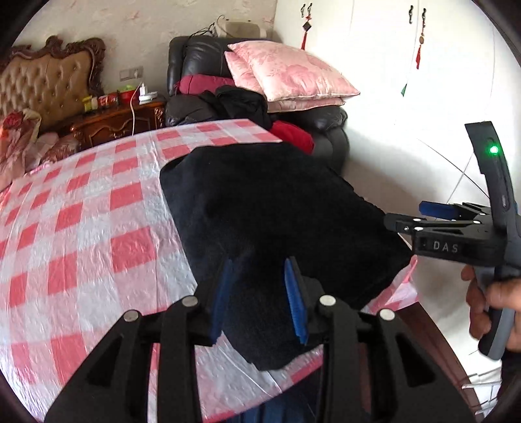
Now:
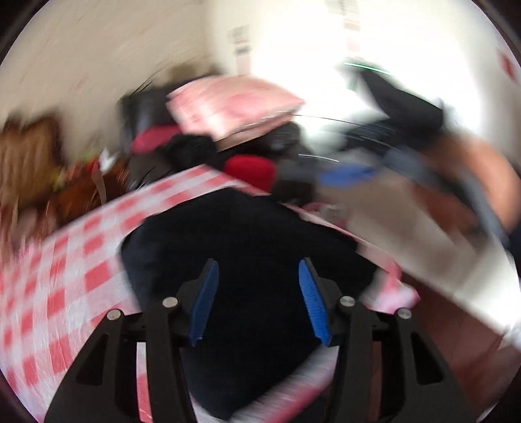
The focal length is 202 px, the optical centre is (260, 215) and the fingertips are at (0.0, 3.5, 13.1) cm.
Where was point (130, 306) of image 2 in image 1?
[164, 230]
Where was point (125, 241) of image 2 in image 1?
[165, 167]
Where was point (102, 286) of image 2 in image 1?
[131, 206]
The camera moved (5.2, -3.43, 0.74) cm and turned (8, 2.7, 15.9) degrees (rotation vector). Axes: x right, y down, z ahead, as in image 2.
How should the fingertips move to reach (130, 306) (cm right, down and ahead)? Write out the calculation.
In image 1: (164, 230)
Lens distortion: too large to triangulate
Estimated depth ≈ 18.5 cm
Right of the camera ≈ -15.6 cm
Down from the camera ≈ 10.8 cm
From the fingertips = (right, down, depth) - fingertips = (-15.6, 10.8, 18.5) - (0.0, 3.5, 13.1) = (-15.6, 7.3, 5.4) cm
Would the fingertips close on that exact spot? no
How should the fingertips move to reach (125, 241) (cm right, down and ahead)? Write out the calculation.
In image 1: (165, 167)
Lens distortion: too large to triangulate
Estimated depth ≈ 25.6 cm
Right of the camera ≈ -20.7 cm
Down from the camera ≈ 4.1 cm
From the fingertips = (right, down, depth) - fingertips = (-20.7, 4.1, 25.6) - (0.0, 3.5, 13.1) = (-20.7, 0.6, 12.5) cm
Would the fingertips close on that exact spot? no
